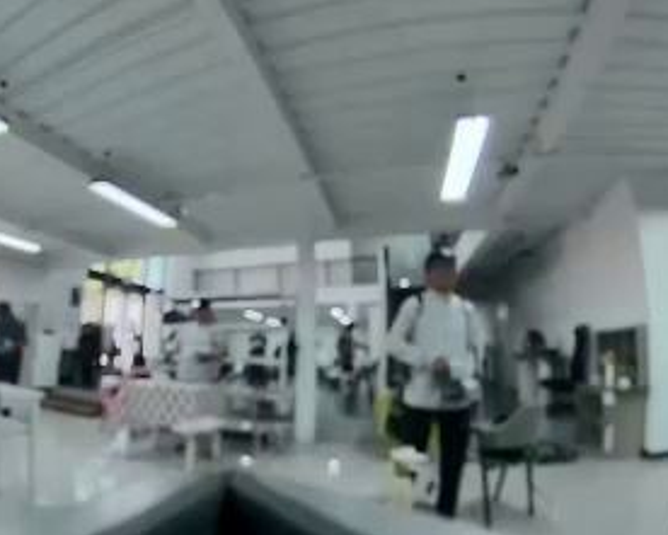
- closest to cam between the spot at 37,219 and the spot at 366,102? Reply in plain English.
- Depth-wise, of the spot at 37,219 and the spot at 366,102, the nearer is the spot at 366,102.
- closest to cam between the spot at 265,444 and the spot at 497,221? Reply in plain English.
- Depth-wise, of the spot at 265,444 and the spot at 497,221, the nearer is the spot at 265,444.
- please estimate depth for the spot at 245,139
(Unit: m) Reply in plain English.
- In camera coordinates, the spot at 245,139 has a depth of 2.96 meters.
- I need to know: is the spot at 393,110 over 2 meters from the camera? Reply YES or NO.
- YES.
